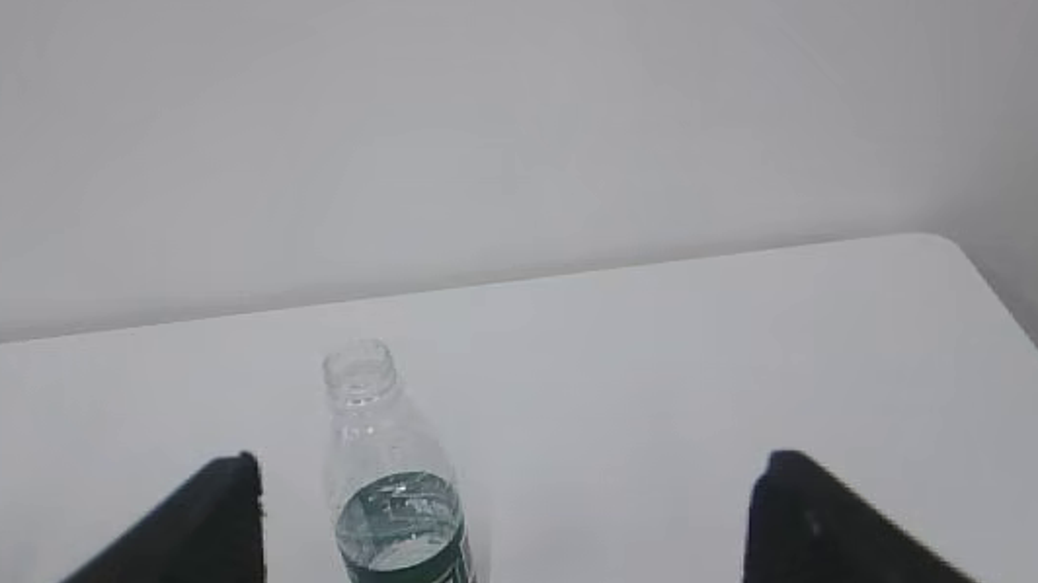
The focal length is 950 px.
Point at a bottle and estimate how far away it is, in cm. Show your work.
Location: (399, 525)
Endpoints: (331, 520), (457, 492)
Span in pixels = sqrt((457 - 331)**2 + (520 - 492)**2) = 129 px
Physical span ~ 5.6 cm
Distance = focal length * physical span / span in pixels = 950 * 5.6 / 129 = 41.2 cm
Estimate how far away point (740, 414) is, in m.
0.584
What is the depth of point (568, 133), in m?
0.680
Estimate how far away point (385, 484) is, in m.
0.403
